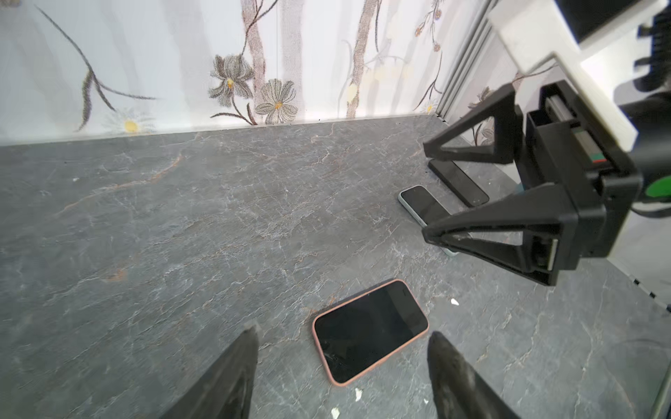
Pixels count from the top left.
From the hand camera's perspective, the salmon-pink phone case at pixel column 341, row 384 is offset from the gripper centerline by 18.5 cm down.
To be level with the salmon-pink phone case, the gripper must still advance 8.3 cm.
